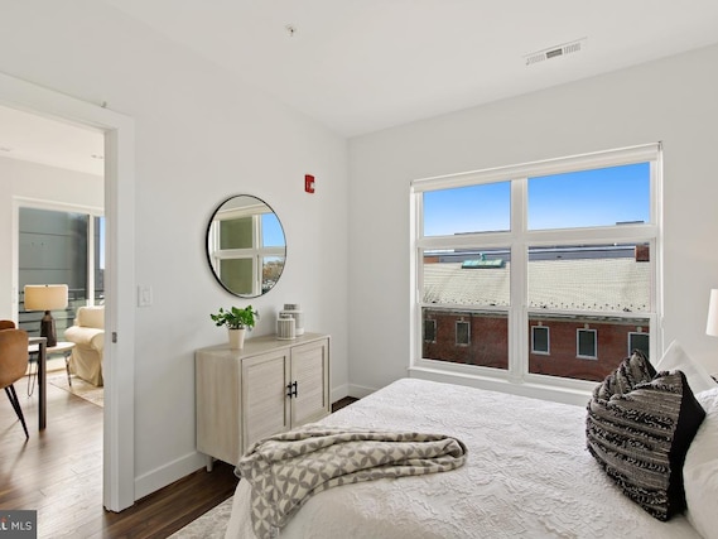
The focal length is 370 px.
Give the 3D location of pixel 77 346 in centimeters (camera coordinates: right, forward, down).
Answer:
(-330, 431, 90)

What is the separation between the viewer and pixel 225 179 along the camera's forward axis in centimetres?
259

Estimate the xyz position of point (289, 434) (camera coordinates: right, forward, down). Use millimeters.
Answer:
(-253, 1347, 601)

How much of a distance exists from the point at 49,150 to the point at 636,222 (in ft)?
18.8

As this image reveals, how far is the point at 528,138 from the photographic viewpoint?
293 centimetres

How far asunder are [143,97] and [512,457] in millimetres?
2555

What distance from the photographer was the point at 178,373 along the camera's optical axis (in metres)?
2.27

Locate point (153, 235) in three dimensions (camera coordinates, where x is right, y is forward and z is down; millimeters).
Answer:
(-1205, 2157, -200)

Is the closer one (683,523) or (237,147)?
(683,523)

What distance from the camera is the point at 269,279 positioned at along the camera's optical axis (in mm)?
2934

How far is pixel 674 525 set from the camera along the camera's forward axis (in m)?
0.98

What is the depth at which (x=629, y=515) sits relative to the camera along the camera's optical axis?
3.33 ft

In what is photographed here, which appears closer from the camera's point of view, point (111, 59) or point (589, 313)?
point (111, 59)

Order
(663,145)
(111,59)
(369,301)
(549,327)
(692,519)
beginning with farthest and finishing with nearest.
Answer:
(369,301), (549,327), (663,145), (111,59), (692,519)

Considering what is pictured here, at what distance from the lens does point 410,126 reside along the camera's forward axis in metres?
3.47

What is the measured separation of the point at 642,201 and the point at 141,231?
3.33 m

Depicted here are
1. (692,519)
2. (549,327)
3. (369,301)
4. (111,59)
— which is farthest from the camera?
(369,301)

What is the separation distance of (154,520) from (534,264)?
3059 mm

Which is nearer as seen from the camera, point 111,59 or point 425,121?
point 111,59

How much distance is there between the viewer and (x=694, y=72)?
2.40 metres

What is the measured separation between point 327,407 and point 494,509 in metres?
2.02

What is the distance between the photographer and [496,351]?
10.6 feet

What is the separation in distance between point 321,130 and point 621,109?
7.74 ft
